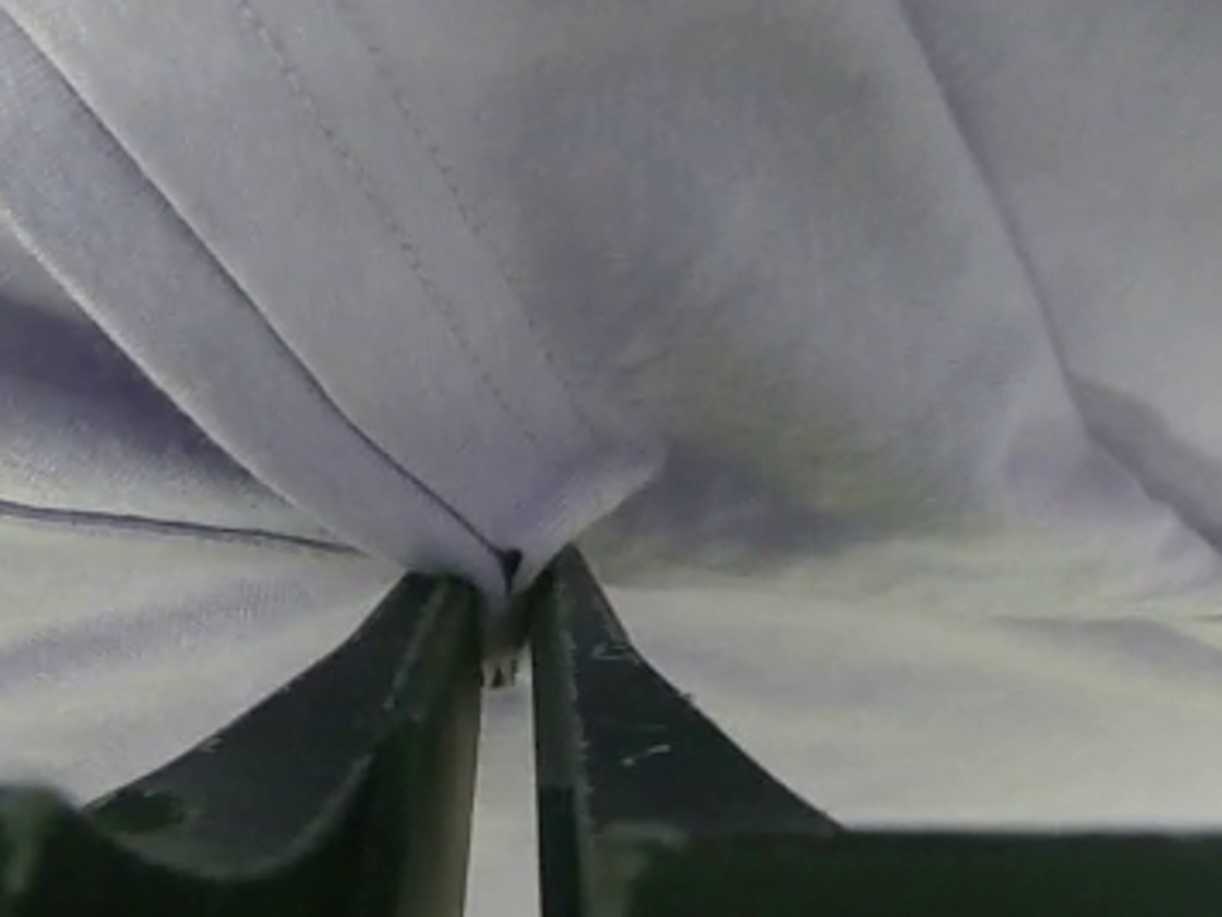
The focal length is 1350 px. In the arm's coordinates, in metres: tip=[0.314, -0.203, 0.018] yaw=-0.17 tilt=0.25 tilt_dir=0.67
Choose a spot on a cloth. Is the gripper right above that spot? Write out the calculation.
Cloth: pixel (935, 115)
Where the gripper would land: (508, 565)
Gap right in the image ≈ 0.041 m
Gap up in the image ≈ 0.052 m
Image right, in the arm's axes = (cos(yaw), sin(yaw)) = (cos(-0.17), sin(-0.17)) = (0.986, -0.169)
Image up, in the arm's axes = (-sin(yaw), cos(yaw)) = (0.169, 0.986)
Move = gap right × image right + gap up × image up = 0.041 × (0.986, -0.169) + 0.052 × (0.169, 0.986) = (0.049, 0.044) m
Goal = tip + move = (0.314, -0.203) + (0.049, 0.044) = (0.363, -0.159) m
Length of the move = √(0.049² + 0.044²) = 0.066 m
Lined up (within 0.02 m)? 0.066 ≥ 0.02, so no
